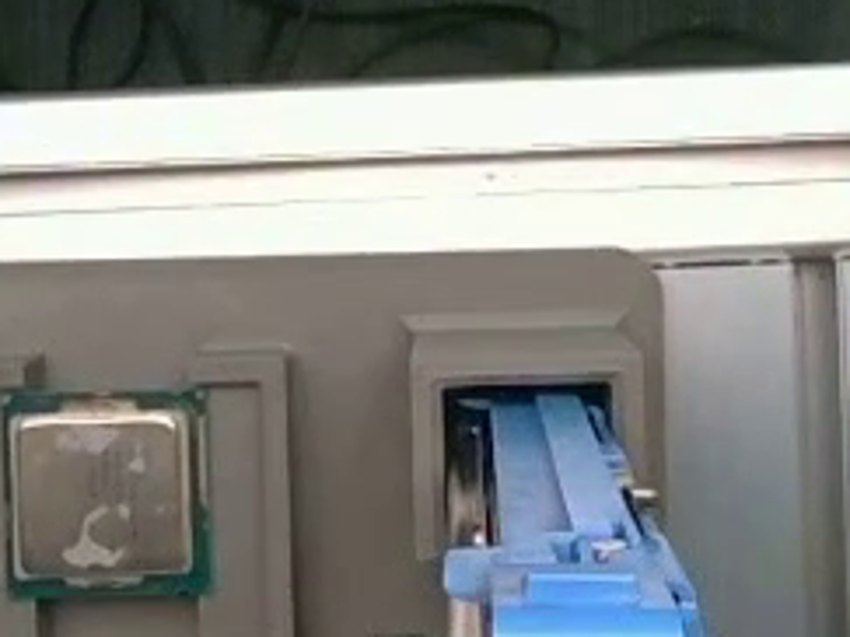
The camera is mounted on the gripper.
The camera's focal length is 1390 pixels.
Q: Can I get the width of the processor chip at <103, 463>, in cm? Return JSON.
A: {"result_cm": 3.5}
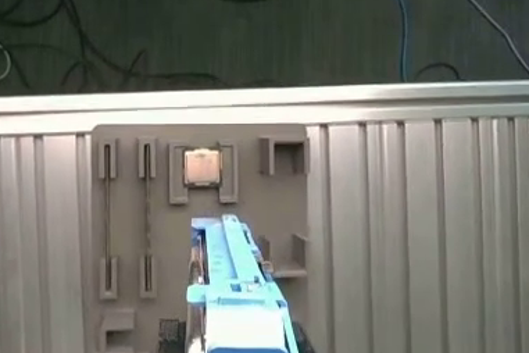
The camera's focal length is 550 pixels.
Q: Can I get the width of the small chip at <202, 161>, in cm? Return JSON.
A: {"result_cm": 3.5}
